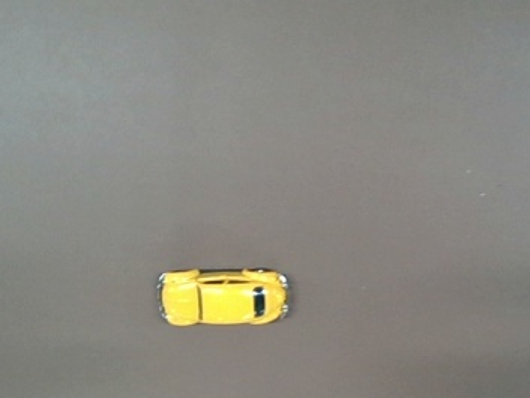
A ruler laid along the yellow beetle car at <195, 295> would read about 110 millimeters.
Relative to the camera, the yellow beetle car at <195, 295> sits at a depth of 481 millimeters.
